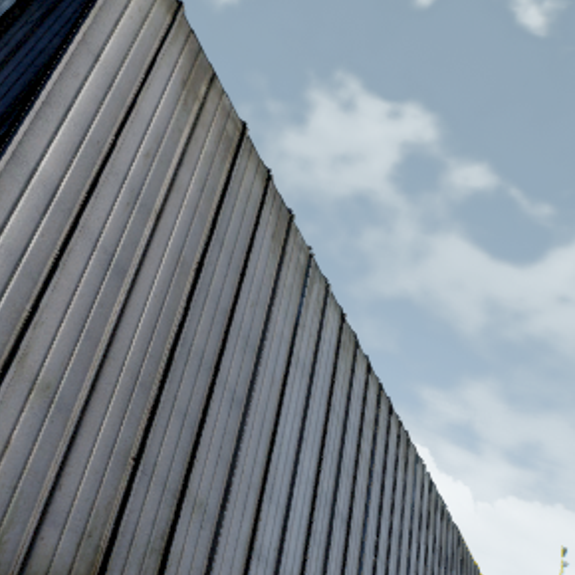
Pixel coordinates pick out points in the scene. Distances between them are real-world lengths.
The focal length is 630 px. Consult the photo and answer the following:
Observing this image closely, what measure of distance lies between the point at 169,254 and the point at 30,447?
13.3ft

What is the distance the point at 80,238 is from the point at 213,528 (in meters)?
5.91

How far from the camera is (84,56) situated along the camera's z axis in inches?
341

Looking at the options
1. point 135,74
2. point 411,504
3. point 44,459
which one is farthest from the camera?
point 411,504

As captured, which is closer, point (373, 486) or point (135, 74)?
point (135, 74)

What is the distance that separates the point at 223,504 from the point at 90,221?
19.4ft

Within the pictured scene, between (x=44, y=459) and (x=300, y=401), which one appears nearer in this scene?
(x=44, y=459)

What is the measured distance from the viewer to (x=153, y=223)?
1007 centimetres

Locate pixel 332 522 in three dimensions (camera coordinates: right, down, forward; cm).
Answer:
(107, 602, 1671)

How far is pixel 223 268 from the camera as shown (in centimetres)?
1215

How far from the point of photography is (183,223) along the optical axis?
10904 millimetres

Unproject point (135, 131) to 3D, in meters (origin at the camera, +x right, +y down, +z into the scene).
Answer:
(-2.42, -2.46, 9.74)

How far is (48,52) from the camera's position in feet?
30.7

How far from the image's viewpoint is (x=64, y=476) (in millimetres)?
7964

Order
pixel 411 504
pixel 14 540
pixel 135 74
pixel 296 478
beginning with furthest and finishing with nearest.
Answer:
pixel 411 504 → pixel 296 478 → pixel 135 74 → pixel 14 540

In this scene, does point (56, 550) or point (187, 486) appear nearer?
point (56, 550)

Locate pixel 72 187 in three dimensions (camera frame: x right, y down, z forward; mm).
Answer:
(-2939, -1362, 8327)

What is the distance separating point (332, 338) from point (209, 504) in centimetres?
741

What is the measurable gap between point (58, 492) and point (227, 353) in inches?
189

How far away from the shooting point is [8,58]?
9.83m

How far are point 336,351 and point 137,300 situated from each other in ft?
30.3

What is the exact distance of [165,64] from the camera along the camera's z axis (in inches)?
418

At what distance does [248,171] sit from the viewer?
13.4 m
